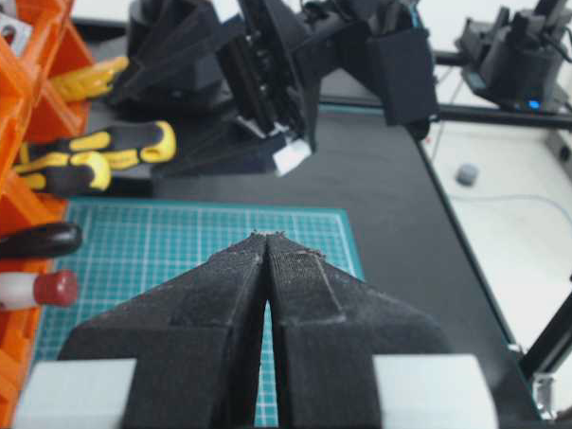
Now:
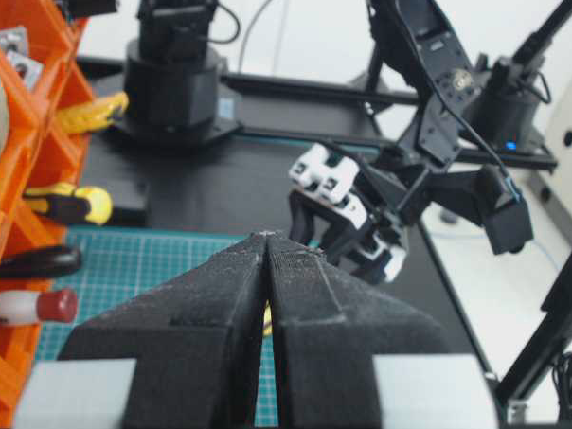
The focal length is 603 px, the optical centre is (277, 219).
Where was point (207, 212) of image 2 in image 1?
[216, 180]
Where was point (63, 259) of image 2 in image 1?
[62, 237]
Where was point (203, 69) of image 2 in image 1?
[208, 29]
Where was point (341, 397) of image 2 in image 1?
on the gripper
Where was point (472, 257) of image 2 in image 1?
[489, 218]
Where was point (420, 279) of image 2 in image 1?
[440, 247]
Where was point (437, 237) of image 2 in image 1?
[454, 198]
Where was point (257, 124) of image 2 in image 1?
hidden
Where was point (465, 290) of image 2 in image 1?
[482, 252]
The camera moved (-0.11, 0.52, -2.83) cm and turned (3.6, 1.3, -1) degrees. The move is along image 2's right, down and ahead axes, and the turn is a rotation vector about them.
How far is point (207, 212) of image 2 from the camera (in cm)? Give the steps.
Same point in image 1: (216, 180)
Lens distortion: small
Corrected for the turn = (216, 180) rotated by (-3.6, -1.3, 1) degrees = (203, 217)
Parallax in y = 217 − 212 = 5 px, too small to triangulate
Depth by eye ≈ 66.1 cm
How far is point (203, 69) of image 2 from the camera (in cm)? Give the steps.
Same point in image 1: (208, 29)
Lens distortion: small
Corrected for the turn = (208, 29) rotated by (-3.6, -1.3, 1) degrees = (198, 68)
Parallax in x = 198 − 203 = -5 px, too small to triangulate
Depth by eye ≈ 71.6 cm
